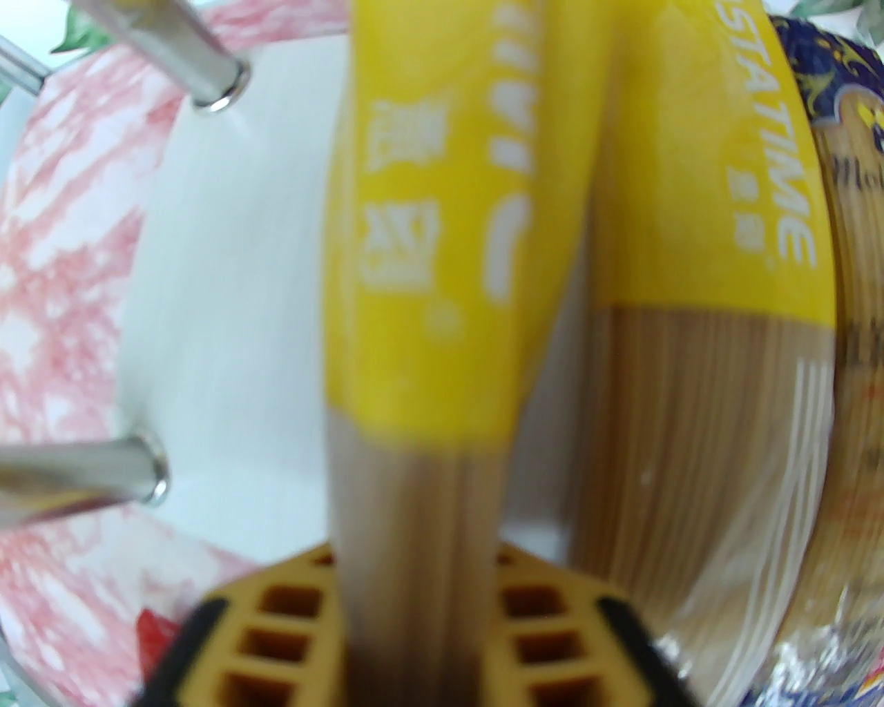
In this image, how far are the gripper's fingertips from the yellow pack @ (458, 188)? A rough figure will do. 8 centimetres.
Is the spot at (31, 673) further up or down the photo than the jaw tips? Down.
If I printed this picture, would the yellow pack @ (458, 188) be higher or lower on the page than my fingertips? Higher.
